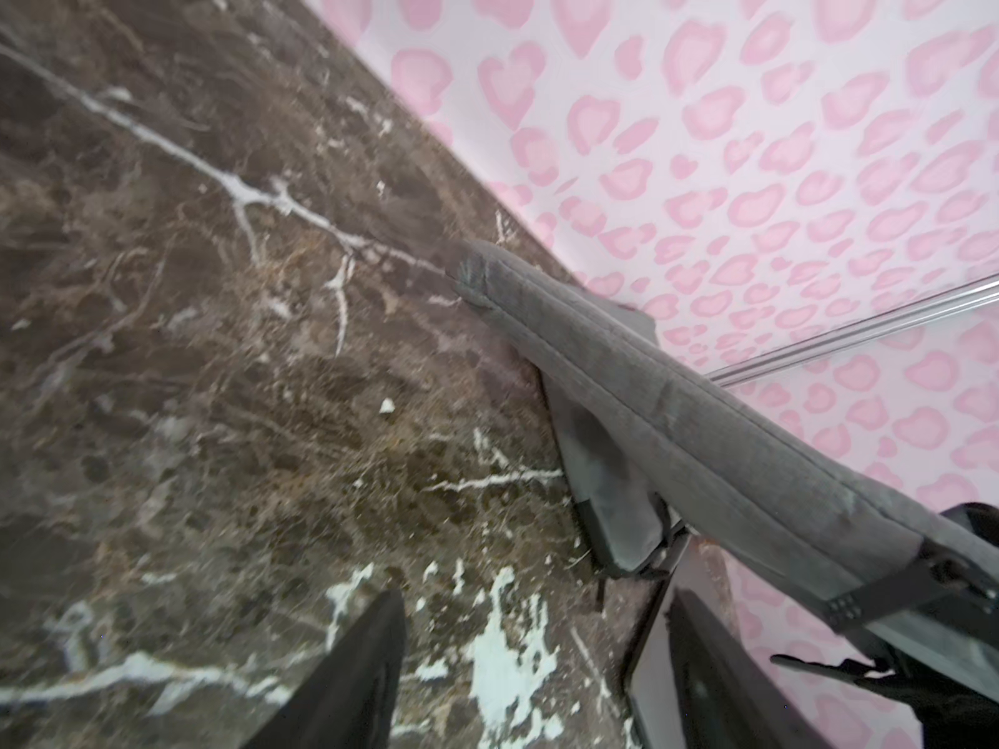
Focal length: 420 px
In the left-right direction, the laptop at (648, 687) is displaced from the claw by 10.8cm to the right.
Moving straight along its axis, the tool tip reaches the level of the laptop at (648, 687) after 17.0cm.
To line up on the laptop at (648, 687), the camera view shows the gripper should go down.
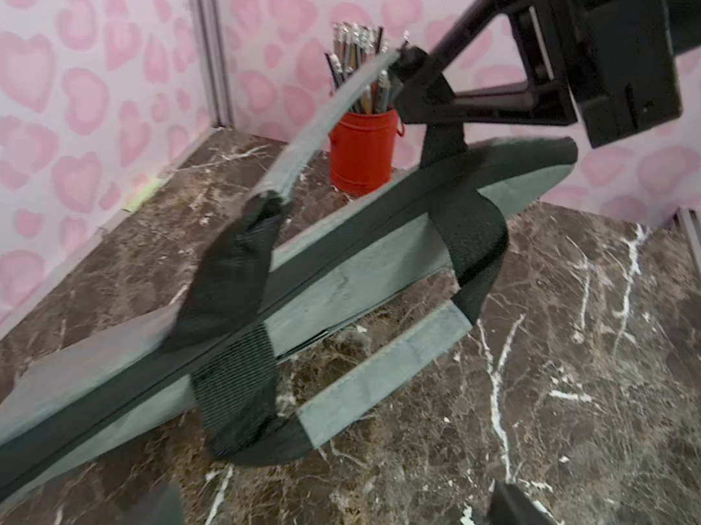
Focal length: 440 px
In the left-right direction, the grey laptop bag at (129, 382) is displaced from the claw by 8.4cm to the left.
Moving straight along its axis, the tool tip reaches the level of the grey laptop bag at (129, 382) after 7.6cm.
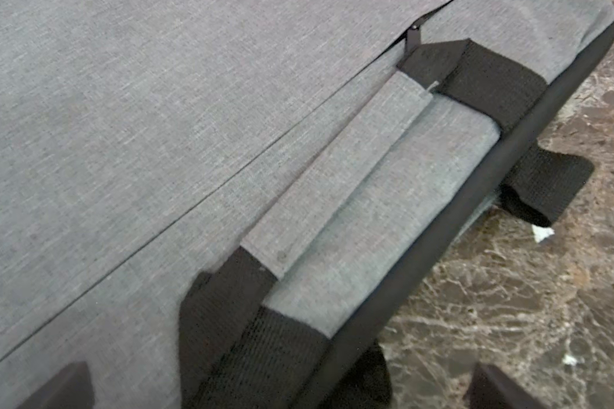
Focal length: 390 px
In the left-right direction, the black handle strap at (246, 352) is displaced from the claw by 1.0cm to the left.
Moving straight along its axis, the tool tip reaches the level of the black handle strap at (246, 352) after 2.0cm.
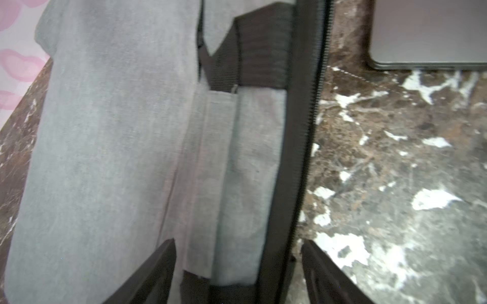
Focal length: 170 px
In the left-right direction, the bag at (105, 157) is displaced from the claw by 11.4cm to the left.
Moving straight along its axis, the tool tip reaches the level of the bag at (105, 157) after 6.6cm.
